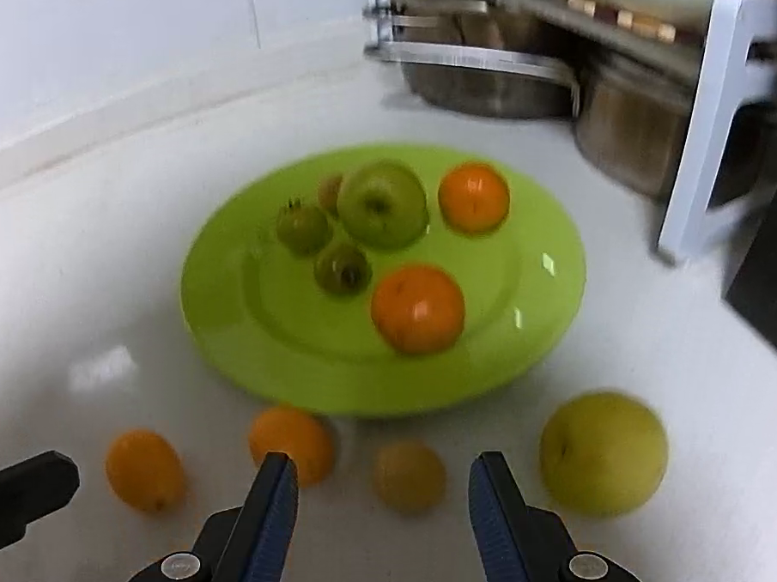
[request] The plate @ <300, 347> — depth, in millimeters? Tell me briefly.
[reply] The plate @ <300, 347> is at a depth of 254 mm.
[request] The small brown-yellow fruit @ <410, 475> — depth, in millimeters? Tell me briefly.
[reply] The small brown-yellow fruit @ <410, 475> is at a depth of 191 mm.
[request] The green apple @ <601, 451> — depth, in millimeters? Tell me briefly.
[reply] The green apple @ <601, 451> is at a depth of 169 mm.
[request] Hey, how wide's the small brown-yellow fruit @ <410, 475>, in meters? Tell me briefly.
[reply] The small brown-yellow fruit @ <410, 475> is roughly 0.028 m across.
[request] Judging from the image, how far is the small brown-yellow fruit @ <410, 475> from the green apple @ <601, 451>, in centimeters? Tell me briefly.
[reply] distance from the small brown-yellow fruit @ <410, 475> to the green apple @ <601, 451> is roughly 7.0 cm
